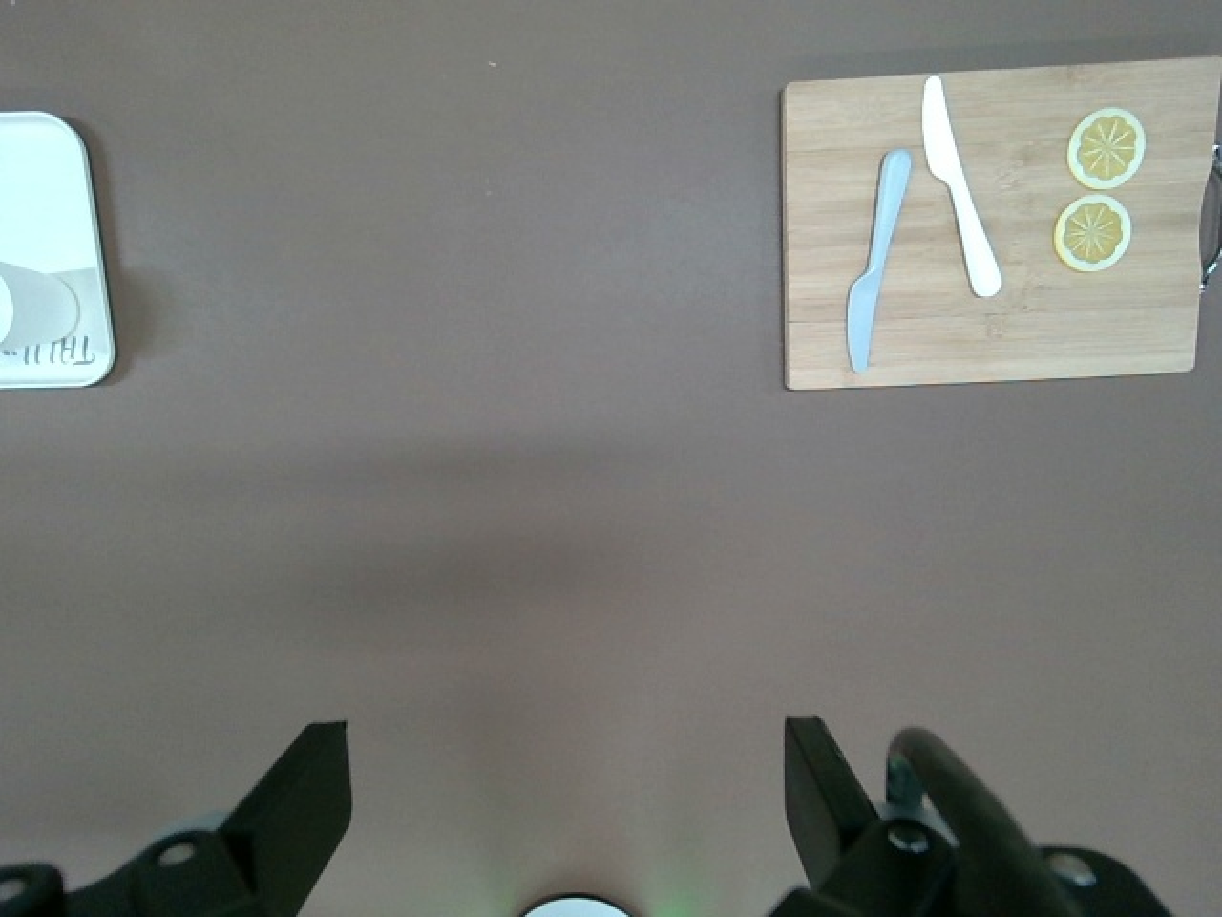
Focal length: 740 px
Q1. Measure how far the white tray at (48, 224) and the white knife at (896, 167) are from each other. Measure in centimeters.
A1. 69.3cm.

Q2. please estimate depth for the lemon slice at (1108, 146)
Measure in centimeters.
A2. 57.2cm.

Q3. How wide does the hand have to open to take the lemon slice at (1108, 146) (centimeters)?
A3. 5.8cm.

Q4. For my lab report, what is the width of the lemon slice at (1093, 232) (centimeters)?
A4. 5.8cm.

